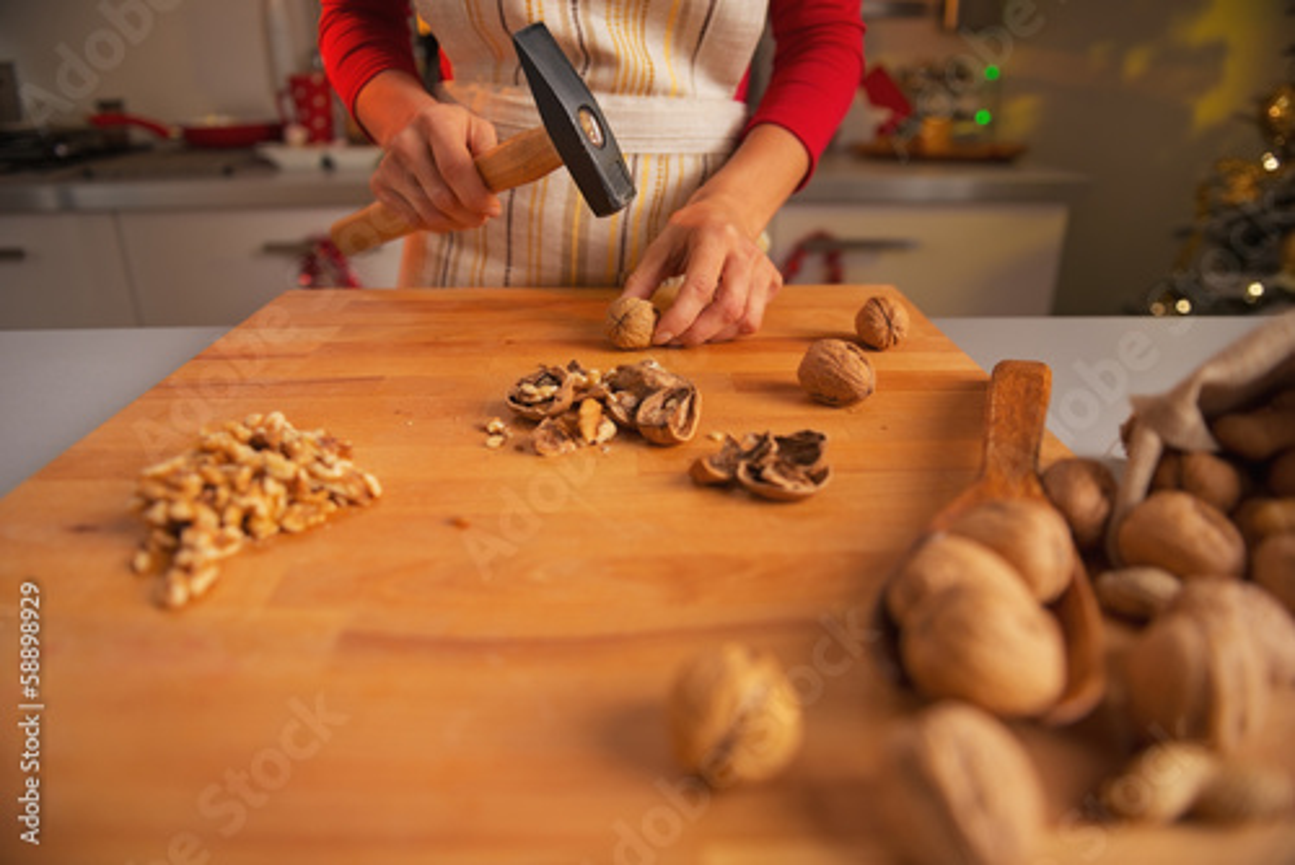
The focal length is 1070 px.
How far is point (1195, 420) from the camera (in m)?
0.469
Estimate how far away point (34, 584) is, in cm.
46.0
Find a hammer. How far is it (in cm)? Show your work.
Position in the image: (529, 148)
Edges: (337, 247), (599, 110)
Span in the image = √((599 - 337)² + (247 - 110)²) = 296 px
Actual span ≈ 17.7 cm
Depth = focal length × actual span / span in the image = 1070 × 17.7 / 296 = 64.0 cm
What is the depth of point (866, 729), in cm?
38.3
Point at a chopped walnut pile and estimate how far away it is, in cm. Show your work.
Position in the image: (239, 498)
Edges: (133, 560), (348, 444)
Span in the image = √((348 - 133)² + (560 - 444)²) = 244 px
Actual span ≈ 11.4 cm
Depth = focal length × actual span / span in the image = 1070 × 11.4 / 244 = 50.0 cm
